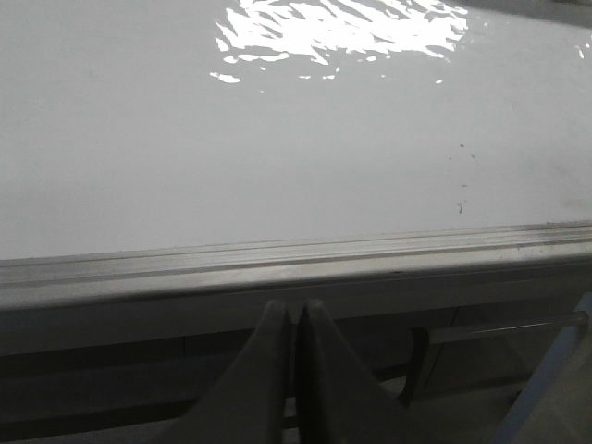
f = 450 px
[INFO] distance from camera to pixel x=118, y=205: 193 millimetres.
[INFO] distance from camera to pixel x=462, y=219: 229 millimetres.
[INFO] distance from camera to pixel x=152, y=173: 197 millimetres.
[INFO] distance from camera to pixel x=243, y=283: 190 millimetres.
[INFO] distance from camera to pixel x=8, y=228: 183 millimetres.
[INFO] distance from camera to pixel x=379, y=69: 229 millimetres.
